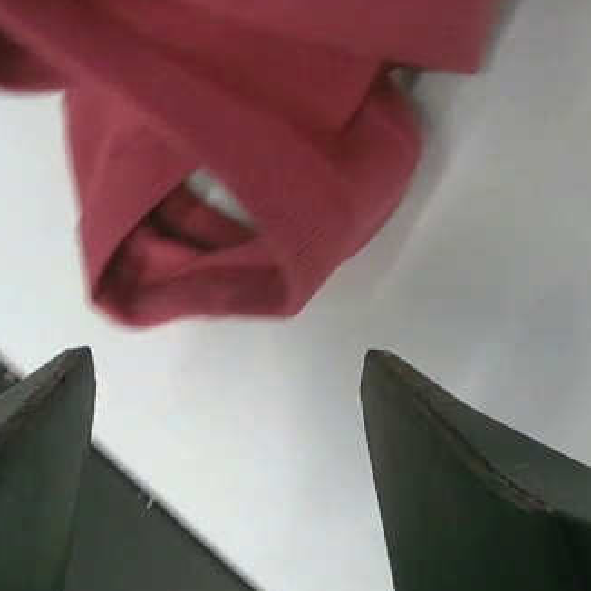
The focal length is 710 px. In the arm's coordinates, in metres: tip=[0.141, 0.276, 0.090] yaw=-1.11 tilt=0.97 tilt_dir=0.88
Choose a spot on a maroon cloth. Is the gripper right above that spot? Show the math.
Maroon cloth: pixel (218, 4)
Going straight down, the gripper lands at: (358, 337)
Offset right in the picture ≈ -0.005 m
Offset up in the picture ≈ 0.078 m
Picture right, in the arm's axes = (cos(yaw), sin(yaw)) = (cos(-1.11), sin(-1.11)) = (0.445, -0.896)
Picture up, in the arm's axes = (-sin(yaw), cos(yaw)) = (0.896, 0.445)
Move = offset right · picture right + offset up · picture up = -0.005 · (0.445, -0.896) + 0.078 · (0.896, 0.445) = (0.068, 0.039) m
Target = tip + move = (0.141, 0.276) + (0.068, 0.039) = (0.209, 0.315) m
Distance to move = √(0.068² + 0.039²) = 0.078 m
Lined up (within 0.02 m)? 0.078 ≥ 0.02, so no
